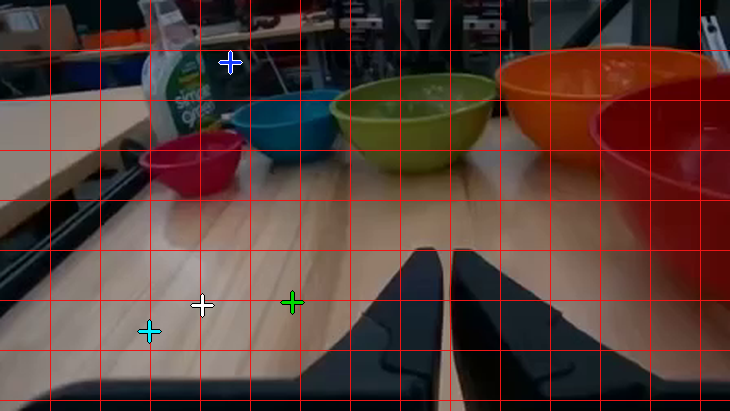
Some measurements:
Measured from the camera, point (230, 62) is 140.5 inches away.
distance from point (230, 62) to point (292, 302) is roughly 134.7 inches
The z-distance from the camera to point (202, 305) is 17.0 inches.
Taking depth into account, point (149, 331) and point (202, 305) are 1.6 inches apart.
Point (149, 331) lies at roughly 16.2 inches from the camera.
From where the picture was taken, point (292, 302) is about 16.4 inches away.
